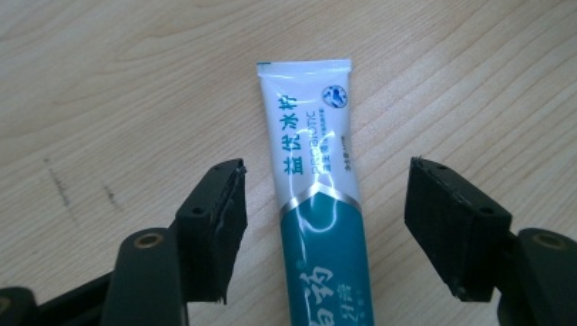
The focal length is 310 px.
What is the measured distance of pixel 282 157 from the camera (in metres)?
0.135

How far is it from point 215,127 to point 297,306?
9.4 cm

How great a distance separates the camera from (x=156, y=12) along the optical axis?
0.580 ft

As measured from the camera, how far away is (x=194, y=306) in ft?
0.466

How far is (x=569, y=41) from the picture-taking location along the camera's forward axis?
0.498 ft

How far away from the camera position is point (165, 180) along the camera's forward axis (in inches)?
6.15

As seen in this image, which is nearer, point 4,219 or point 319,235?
point 319,235

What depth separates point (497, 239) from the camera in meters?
0.069

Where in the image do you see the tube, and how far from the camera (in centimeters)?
(315,170), 13.2 centimeters

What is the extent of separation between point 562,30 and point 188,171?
0.661 feet

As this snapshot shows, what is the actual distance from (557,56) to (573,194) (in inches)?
2.72

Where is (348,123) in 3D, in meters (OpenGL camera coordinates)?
(0.027, 0.018, -0.141)

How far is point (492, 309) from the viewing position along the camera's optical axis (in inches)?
5.12

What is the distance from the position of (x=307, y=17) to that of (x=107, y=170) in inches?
5.22

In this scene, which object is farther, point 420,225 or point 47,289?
point 47,289

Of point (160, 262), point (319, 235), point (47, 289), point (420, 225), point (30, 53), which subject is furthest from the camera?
point (30, 53)

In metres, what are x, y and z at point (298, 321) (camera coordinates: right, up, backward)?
(0.004, -0.060, -0.117)

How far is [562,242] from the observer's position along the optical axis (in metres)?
0.063
